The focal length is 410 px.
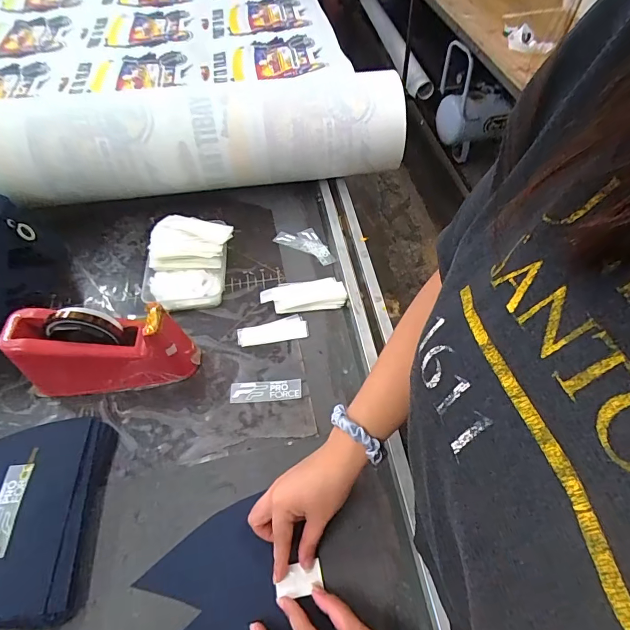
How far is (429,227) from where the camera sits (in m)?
2.06

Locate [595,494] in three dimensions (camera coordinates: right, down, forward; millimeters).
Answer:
(109, 70, 149)

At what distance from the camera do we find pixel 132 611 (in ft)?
1.36

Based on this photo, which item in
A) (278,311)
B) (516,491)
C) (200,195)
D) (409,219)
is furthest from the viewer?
(409,219)

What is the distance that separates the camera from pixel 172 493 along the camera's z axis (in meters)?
0.48

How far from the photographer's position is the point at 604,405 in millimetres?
156

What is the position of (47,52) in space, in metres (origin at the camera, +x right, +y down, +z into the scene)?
(-0.690, -0.680, 1.137)

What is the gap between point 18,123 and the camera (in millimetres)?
636

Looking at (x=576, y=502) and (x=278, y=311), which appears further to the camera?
(x=278, y=311)

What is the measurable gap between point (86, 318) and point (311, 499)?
1.107 ft

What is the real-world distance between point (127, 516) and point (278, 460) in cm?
17.6

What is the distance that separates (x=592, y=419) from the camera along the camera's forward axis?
157 mm

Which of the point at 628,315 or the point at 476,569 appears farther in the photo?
the point at 476,569

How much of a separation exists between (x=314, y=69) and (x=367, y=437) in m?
1.02

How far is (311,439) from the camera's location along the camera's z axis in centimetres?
51.2

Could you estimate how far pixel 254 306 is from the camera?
645 mm

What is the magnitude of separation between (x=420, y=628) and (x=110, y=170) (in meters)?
0.75

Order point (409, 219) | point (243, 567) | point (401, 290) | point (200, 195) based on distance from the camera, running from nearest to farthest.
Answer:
1. point (243, 567)
2. point (200, 195)
3. point (401, 290)
4. point (409, 219)

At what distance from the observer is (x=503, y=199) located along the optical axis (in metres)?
0.23

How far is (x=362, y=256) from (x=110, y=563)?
522mm

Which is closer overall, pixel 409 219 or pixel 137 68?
pixel 137 68

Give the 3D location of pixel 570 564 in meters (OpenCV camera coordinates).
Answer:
(0.098, 0.096, 0.146)

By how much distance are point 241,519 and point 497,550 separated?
0.35m
